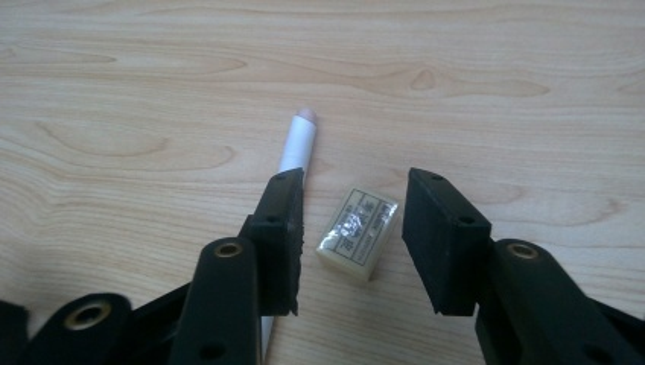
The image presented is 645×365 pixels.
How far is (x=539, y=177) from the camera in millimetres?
139

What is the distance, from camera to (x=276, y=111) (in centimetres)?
17.9

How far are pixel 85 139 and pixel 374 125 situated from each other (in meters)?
0.167

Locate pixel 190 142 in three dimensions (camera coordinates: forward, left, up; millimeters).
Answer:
(178, 71, 22)

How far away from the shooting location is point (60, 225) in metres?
0.166

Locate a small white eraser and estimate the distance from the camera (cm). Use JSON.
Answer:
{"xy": [358, 233], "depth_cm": 12.7}

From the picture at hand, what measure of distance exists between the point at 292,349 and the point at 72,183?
5.88 inches

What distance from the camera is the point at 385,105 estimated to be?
170 mm

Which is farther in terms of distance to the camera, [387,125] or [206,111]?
[206,111]

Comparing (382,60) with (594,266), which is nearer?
(594,266)

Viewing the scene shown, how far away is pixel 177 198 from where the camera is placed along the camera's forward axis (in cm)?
16.2

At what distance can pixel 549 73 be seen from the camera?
0.163 m

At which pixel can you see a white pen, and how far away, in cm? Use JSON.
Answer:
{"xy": [297, 149], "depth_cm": 15.1}

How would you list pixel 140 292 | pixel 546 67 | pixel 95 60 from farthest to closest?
1. pixel 95 60
2. pixel 546 67
3. pixel 140 292

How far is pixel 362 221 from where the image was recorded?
12.9cm

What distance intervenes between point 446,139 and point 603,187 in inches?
2.51

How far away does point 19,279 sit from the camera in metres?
0.155

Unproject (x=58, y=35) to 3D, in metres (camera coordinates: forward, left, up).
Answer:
(0.249, 0.200, 0.111)

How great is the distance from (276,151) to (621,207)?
0.483ft
